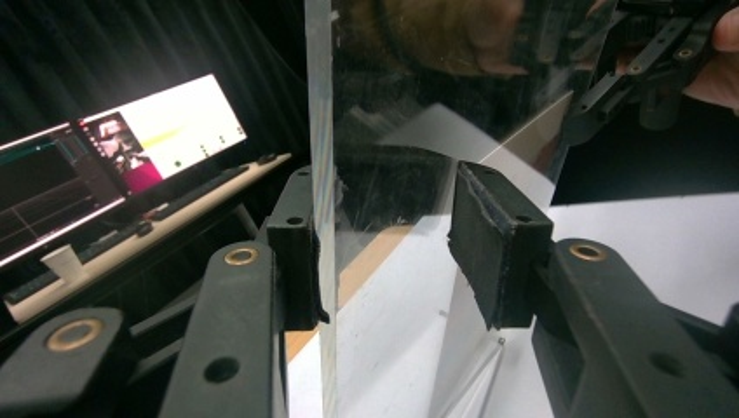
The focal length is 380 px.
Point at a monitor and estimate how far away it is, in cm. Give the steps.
Position in the image: (58, 187)
Opposite edges: (13, 141), (62, 232)
Apparent size = sqrt((62 - 13)^2 + (232 - 141)^2) = 103 px
Actual size ≈ 35.7 cm
Distance = focal length * actual size / apparent size = 380 * 35.7 / 103 = 131.7 cm
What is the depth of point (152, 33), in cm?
172.9
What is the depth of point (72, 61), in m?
1.510
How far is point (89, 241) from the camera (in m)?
1.491
